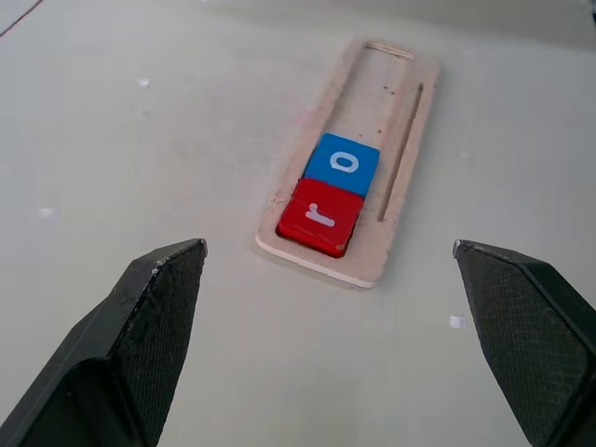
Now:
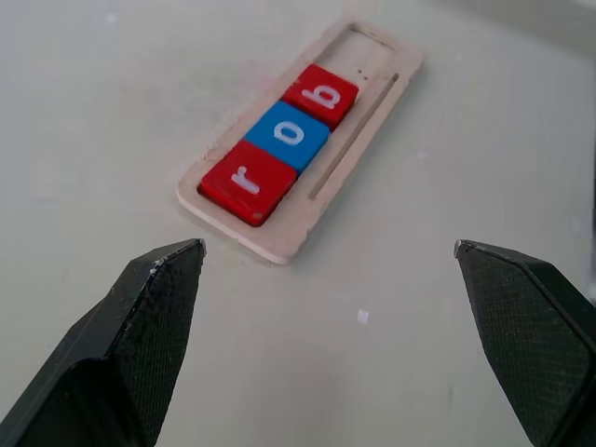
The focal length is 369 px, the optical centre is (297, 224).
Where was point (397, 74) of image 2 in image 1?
[421, 83]
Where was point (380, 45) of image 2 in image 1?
[397, 58]
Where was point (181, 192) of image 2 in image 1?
[262, 237]
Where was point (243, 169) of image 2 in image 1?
[314, 205]
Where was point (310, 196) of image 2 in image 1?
[379, 218]
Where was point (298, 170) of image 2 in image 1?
[362, 196]
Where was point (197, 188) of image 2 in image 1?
[276, 231]
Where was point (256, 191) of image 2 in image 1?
[332, 224]
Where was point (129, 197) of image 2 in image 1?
[214, 252]
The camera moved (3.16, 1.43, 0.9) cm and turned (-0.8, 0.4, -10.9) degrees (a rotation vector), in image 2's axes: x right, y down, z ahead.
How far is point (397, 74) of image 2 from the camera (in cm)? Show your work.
In image 1: (421, 83)
Lens distortion: small
With the camera's turn undone = (421, 83) rotated by (0.8, -0.4, 10.9) degrees = (444, 103)
Shift in x = 444 − 397 = 47 px
Pixels from centre = 444 − 297 = 147 px
Depth = (focal length × move right − pixels from centre × move ahead) / shift = (369 × 3.16 − 147 × 0.9) / 47 = (1166.04 − 132.3) / 47 = 1033.74 / 47 = 22.0 cm
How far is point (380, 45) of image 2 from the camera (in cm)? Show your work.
In image 1: (397, 58)
Lens distortion: small
With the camera's turn undone = (397, 58) rotated by (0.8, -0.4, 10.9) degrees = (425, 74)
Shift in x = 425 − 380 = 45 px
Pixels from centre = 425 − 297 = 128 px
Depth = (focal length × move right − pixels from centre × move ahead) / shift = (369 × 3.16 − 128 × 0.9) / 45 = (1166.04 − 115.2) / 45 = 1050.84 / 45 = 23.4 cm
